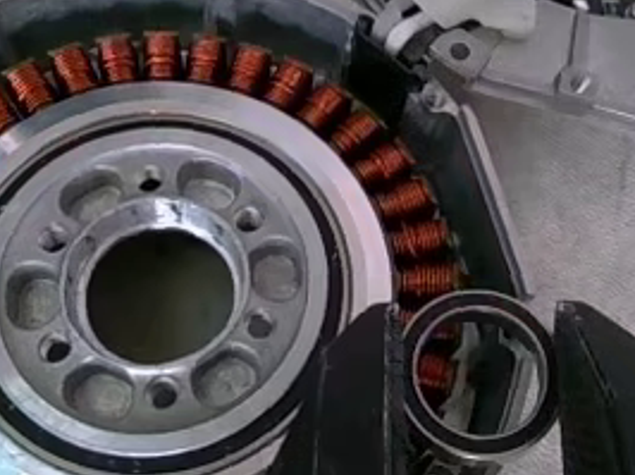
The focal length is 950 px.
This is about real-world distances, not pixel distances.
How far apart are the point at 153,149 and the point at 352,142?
26mm

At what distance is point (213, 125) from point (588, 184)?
0.217 ft

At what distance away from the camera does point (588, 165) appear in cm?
15.6

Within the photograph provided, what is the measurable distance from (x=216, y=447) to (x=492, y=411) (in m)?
0.032

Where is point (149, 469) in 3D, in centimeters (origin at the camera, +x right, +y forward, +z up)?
(-1.9, 11.0, -2.6)

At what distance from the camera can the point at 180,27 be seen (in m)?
0.137

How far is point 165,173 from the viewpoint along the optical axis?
122 mm

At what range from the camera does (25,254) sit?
116 millimetres

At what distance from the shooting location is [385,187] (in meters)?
0.125

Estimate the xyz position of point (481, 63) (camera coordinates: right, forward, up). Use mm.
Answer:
(22, 124, 23)

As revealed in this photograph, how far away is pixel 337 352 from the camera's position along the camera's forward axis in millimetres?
90

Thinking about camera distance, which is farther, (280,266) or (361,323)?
(280,266)

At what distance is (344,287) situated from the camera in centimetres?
11.8

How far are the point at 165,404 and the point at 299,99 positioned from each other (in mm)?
45

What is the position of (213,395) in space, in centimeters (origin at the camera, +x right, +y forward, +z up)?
(-1.3, 11.7, -1.9)

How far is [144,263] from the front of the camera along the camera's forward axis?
13.1 centimetres

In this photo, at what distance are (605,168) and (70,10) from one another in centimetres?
8.9

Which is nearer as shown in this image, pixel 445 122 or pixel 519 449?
pixel 519 449

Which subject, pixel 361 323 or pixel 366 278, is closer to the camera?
pixel 361 323

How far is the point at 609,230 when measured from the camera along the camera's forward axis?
0.152 m

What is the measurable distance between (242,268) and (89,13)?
43 millimetres
